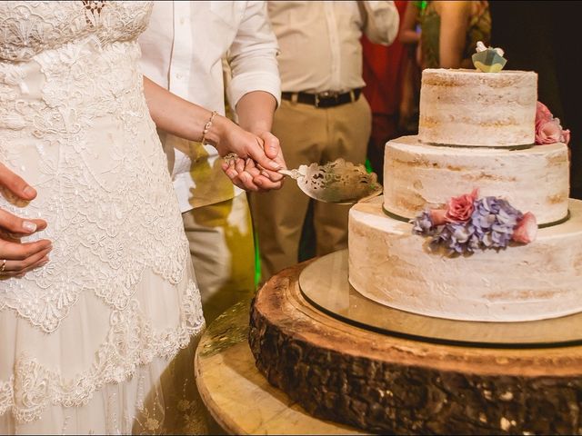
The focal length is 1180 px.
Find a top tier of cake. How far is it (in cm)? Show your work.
Pixel: (477, 107)
Endpoints: (420, 107), (535, 108)
Apparent size = sqrt((535 - 420)^2 + (108 - 107)^2) = 115 px
True size ≈ 16.1 cm
Distance = focal length * true size / apparent size = 1180 * 16.1 / 115 = 165.2 cm
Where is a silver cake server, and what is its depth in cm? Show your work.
Pixel: (336, 182)
Endpoints: (278, 171), (381, 187)
Apparent size = sqrt((381 - 278)^2 + (187 - 171)^2) = 104 px
True size ≈ 17.0 cm
Distance = focal length * true size / apparent size = 1180 * 17.0 / 104 = 192.9 cm
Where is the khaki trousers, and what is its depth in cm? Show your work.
Pixel: (290, 201)
Endpoints: (266, 279), (336, 106)
Apparent size = sqrt((336 - 266)^2 + (279 - 106)^2) = 187 px
True size ≈ 50.0 cm
Distance = focal length * true size / apparent size = 1180 * 50.0 / 187 = 315.5 cm
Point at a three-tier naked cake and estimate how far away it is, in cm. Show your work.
Pixel: (491, 169)
Endpoints: (460, 318), (486, 73)
Apparent size = sqrt((486 - 460)^2 + (318 - 73)^2) = 246 px
True size ≈ 34.6 cm
Distance = focal length * true size / apparent size = 1180 * 34.6 / 246 = 166.0 cm
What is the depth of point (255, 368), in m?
1.74
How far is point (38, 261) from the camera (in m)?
1.66
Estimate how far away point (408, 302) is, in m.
1.68
